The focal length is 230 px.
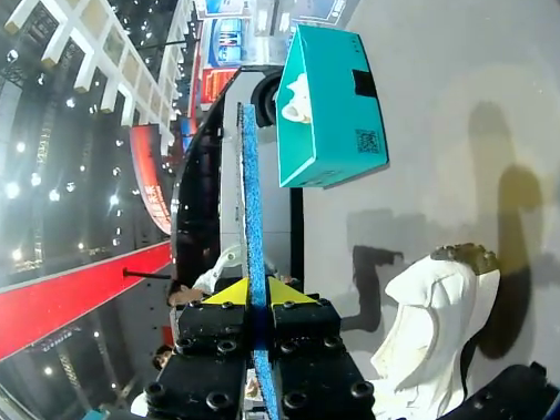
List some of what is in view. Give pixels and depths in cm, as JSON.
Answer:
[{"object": "blue-edged insole", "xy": [251, 184], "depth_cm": 10.8}, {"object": "shoe", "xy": [431, 317], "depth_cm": 16.0}]

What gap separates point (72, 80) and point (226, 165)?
4.792m

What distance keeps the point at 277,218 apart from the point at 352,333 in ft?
7.348

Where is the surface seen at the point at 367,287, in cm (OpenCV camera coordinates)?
(19.0, 16.8, 46.3)

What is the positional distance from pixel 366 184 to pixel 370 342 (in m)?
0.340

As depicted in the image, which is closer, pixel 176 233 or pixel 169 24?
pixel 176 233

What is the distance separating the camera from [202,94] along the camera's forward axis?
20.195ft

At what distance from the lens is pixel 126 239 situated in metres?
5.651

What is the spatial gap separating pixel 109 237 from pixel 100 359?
11.612 ft

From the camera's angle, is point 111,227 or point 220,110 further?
point 111,227

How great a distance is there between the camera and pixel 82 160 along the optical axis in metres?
4.037

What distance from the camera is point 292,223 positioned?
275.9 centimetres

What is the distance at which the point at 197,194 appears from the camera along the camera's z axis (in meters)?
2.637

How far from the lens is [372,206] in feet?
1.478

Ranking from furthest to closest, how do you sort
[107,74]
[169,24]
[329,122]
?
[169,24]
[107,74]
[329,122]

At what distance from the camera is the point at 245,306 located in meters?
0.093

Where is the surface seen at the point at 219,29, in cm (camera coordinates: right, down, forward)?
(-176.6, -556.0, 550.4)

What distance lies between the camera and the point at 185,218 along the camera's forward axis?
262.6 centimetres
